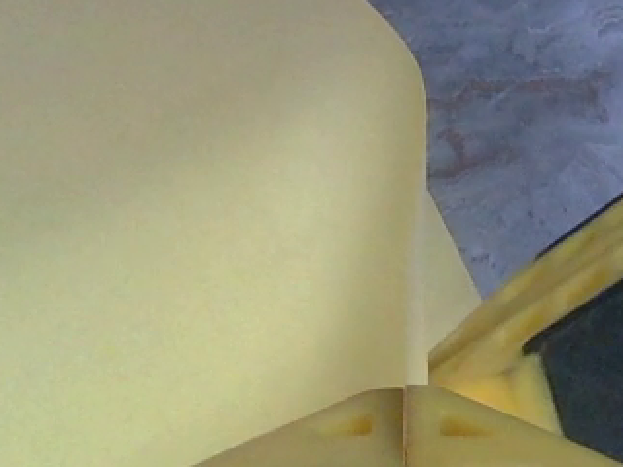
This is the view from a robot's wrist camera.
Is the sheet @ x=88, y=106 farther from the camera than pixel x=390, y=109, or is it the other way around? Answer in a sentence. For the sheet @ x=88, y=106 versus pixel x=390, y=109, the deeper object is pixel x=390, y=109.
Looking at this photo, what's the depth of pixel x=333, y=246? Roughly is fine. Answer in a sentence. The distance between the lens and pixel x=333, y=246 is 15 centimeters.
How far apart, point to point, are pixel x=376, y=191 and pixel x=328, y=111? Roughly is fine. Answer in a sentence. As the crow flies, pixel x=376, y=191 to pixel x=328, y=111 is 2 centimeters.
